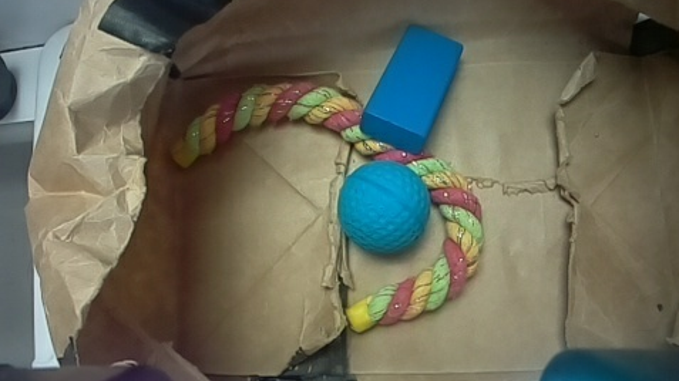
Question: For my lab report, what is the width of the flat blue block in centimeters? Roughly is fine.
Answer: 3 cm

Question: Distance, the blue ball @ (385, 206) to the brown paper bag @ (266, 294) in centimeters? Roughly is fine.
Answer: Approximately 8 cm.

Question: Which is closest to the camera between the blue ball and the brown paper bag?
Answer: The blue ball is nearer the lens.

